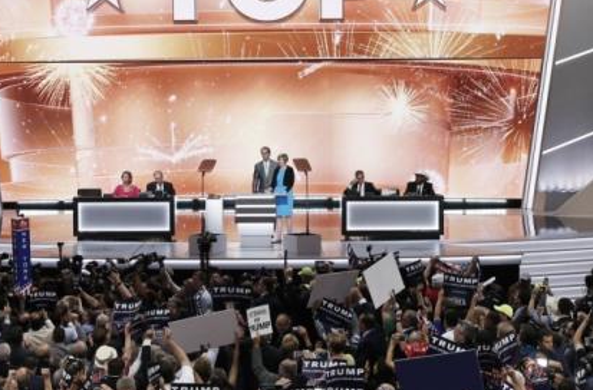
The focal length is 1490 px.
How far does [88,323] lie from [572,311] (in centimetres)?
512

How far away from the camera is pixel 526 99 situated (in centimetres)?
3110

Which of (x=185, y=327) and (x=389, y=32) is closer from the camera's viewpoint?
(x=185, y=327)

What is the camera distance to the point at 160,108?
31.5m

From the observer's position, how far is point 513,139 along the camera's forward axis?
31.4 meters

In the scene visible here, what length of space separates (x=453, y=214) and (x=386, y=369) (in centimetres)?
1798

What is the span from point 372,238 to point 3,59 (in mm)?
8827

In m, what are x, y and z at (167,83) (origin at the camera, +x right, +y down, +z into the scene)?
(-2.74, -2.36, 31.47)

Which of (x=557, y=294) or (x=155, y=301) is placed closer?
(x=155, y=301)

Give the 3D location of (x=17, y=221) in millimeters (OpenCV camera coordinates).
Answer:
(-3730, 356, 19851)

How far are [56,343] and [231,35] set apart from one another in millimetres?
16493

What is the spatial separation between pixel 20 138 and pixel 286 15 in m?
6.18

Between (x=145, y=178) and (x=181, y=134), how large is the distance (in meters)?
1.22

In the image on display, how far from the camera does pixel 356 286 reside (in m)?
17.0

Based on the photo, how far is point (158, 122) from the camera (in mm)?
31513

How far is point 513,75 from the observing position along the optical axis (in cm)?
3106

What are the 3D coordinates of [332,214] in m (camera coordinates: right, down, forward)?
(0.74, 0.40, 30.88)

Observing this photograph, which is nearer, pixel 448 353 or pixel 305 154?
pixel 448 353

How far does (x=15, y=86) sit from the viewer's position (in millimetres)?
30618

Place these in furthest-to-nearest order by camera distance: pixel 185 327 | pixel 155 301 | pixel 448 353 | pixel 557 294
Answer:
pixel 557 294, pixel 155 301, pixel 185 327, pixel 448 353

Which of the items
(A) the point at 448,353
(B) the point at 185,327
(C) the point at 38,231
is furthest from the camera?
(C) the point at 38,231

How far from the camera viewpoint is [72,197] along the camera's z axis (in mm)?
31214

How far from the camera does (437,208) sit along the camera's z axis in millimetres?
26342
